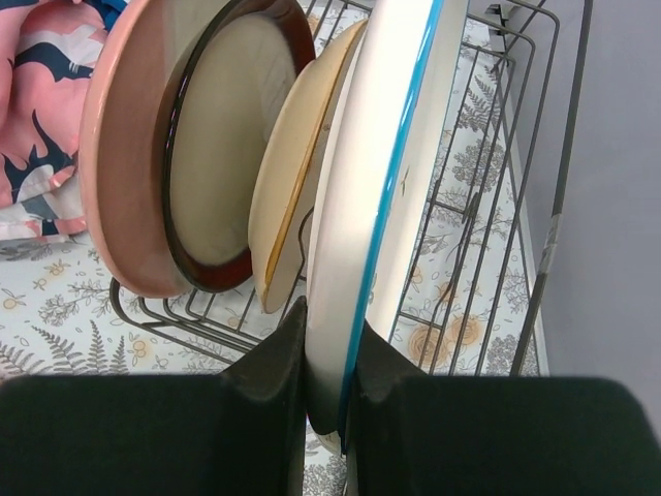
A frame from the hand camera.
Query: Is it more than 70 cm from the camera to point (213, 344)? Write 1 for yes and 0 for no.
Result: 0
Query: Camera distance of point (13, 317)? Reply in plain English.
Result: Looking through the camera, point (13, 317) is about 32.0 cm away.
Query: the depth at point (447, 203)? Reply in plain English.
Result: Relative to the camera, point (447, 203) sits at a depth of 41.0 cm.
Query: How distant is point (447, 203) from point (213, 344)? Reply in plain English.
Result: In the real scene, point (213, 344) and point (447, 203) are separated by 26.2 cm, point to point.
